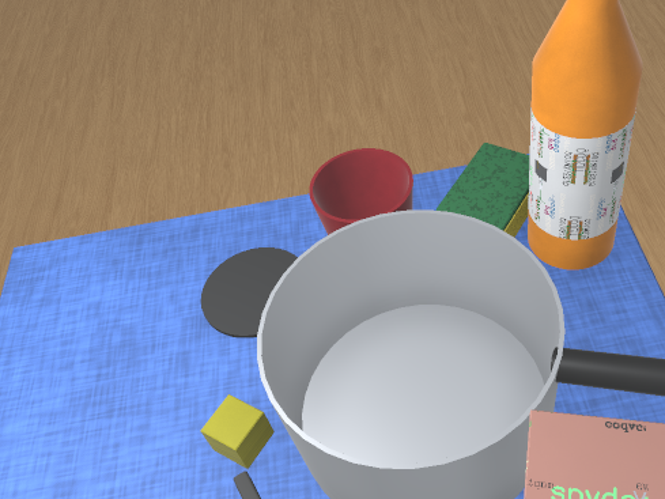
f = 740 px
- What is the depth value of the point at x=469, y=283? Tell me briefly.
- I'd say 58.1 centimetres.
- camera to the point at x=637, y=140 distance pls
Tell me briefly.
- 166.1 centimetres, roughly.
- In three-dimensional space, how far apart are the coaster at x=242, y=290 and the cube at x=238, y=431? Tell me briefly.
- Just about 15.7 centimetres.
